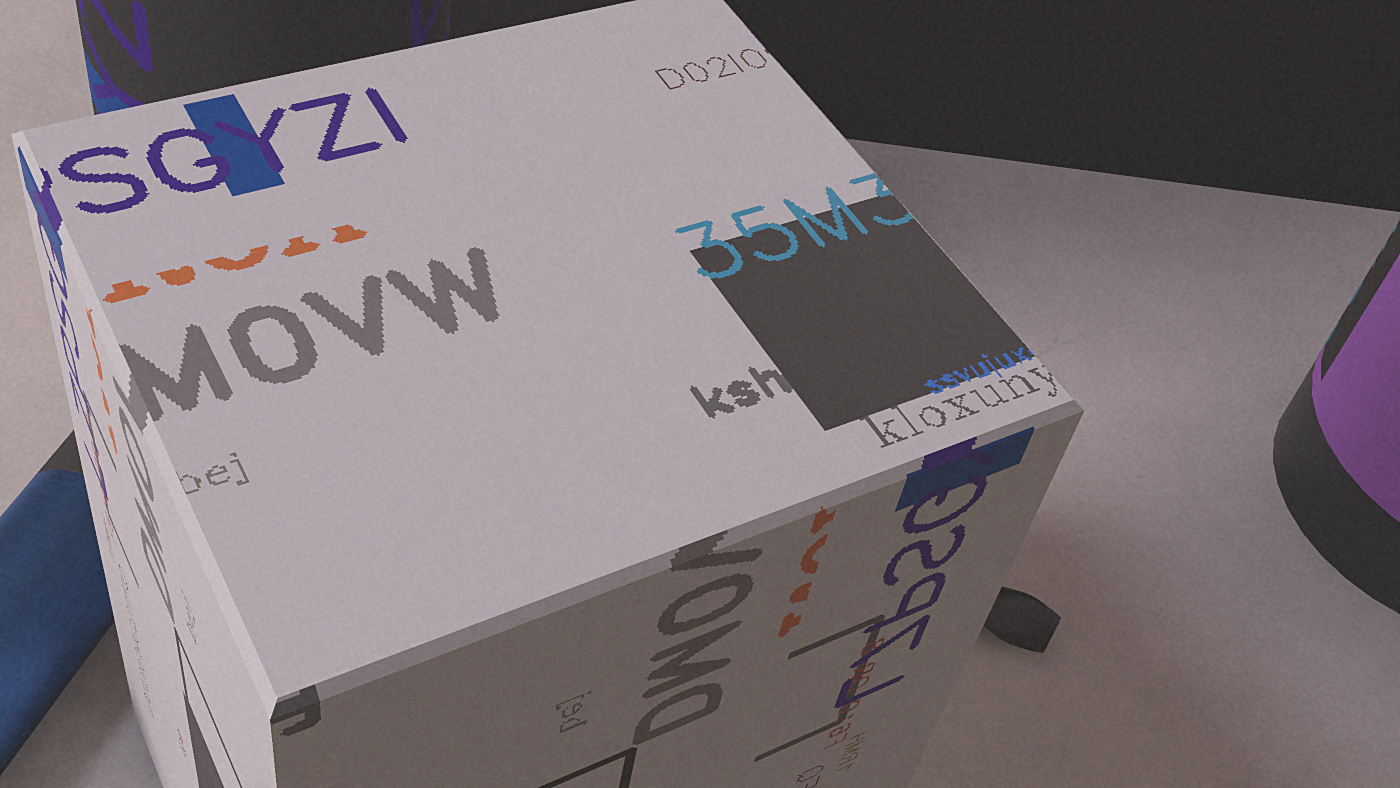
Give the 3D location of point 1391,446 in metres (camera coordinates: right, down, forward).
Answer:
(0.094, 0.007, 0.227)

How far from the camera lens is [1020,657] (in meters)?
0.224

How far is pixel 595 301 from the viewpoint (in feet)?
0.425

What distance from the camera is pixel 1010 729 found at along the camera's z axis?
0.711 feet

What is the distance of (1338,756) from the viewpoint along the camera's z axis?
22.1cm

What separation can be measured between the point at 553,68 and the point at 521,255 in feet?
0.080

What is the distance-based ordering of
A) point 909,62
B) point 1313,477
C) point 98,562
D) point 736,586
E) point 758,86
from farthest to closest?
point 909,62 → point 1313,477 → point 98,562 → point 758,86 → point 736,586

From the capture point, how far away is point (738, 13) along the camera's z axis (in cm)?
27.6

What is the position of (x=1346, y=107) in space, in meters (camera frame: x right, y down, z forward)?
(0.111, -0.049, 0.286)

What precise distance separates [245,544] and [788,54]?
19.0 centimetres

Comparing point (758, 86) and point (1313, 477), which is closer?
point (758, 86)

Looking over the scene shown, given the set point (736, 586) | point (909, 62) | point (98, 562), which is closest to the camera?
point (736, 586)

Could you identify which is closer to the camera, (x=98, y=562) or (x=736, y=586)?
(x=736, y=586)

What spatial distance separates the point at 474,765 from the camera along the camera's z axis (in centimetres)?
12.1

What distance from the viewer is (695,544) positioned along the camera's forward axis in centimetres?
11.5

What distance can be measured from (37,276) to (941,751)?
0.483 feet

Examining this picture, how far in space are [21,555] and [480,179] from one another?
8.9cm

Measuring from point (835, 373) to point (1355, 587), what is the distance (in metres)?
0.144

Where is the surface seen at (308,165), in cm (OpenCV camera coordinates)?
(-3.2, -1.9, 13.5)

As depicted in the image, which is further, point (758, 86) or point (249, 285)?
point (758, 86)

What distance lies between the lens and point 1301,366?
271 mm

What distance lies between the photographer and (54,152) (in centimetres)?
13.2
